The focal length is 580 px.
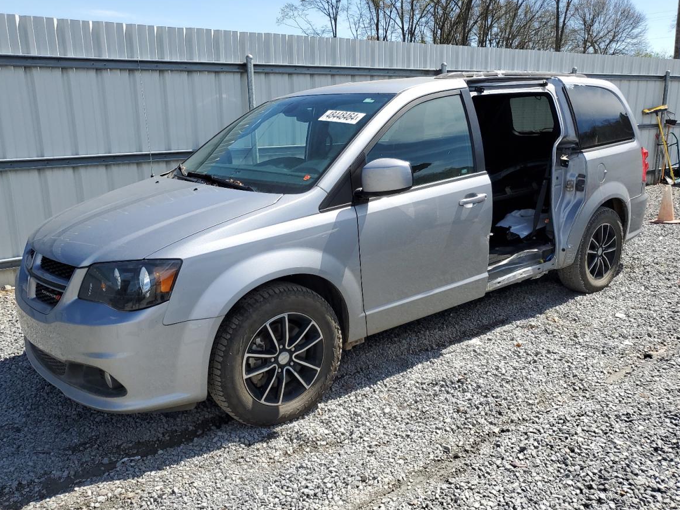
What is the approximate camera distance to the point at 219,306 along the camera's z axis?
3023 millimetres

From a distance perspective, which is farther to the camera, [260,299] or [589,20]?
[589,20]

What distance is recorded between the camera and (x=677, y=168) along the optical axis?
551 inches

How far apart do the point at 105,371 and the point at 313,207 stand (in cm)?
143

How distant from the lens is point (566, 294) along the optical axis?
566 centimetres

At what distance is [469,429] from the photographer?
3357 mm

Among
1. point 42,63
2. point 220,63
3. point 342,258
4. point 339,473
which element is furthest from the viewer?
point 220,63

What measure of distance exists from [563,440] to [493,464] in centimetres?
48

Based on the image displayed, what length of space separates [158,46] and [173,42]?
0.65ft

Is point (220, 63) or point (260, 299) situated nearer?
point (260, 299)

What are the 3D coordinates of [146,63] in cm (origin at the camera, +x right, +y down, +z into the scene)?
(-228, -225, 688)

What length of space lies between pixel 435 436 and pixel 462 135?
215 centimetres

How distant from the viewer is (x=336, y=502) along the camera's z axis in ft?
9.06

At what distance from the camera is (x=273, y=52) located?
26.0 feet

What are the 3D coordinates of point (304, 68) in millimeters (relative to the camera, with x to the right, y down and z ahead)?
(-502, -2599, 8185)

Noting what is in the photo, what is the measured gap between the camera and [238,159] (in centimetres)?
412

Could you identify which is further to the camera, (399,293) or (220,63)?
(220,63)

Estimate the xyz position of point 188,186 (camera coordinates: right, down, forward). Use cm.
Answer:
(-100, -45, 386)

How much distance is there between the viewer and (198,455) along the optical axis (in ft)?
10.4

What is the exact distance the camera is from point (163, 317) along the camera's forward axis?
2.90 meters

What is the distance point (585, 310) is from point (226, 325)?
11.5 feet

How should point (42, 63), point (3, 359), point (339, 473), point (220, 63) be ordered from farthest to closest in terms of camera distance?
1. point (220, 63)
2. point (42, 63)
3. point (3, 359)
4. point (339, 473)

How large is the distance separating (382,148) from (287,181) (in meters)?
0.66
